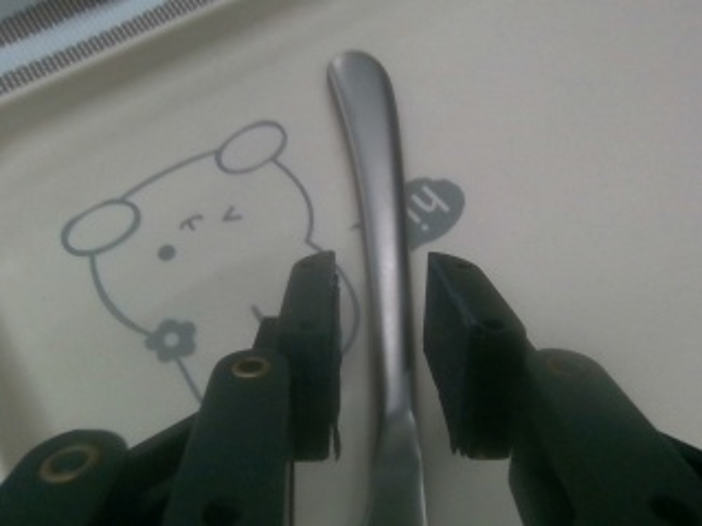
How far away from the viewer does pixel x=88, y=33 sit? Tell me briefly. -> The depth is 14.8 centimetres.
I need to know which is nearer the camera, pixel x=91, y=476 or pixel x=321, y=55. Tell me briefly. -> Closer: pixel x=91, y=476
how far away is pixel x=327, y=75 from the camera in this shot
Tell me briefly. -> Roughly 14.7 centimetres from the viewpoint.
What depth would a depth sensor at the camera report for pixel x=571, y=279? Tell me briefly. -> Looks like 13.2 centimetres.
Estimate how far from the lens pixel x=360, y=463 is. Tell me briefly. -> That's 9.9 centimetres.
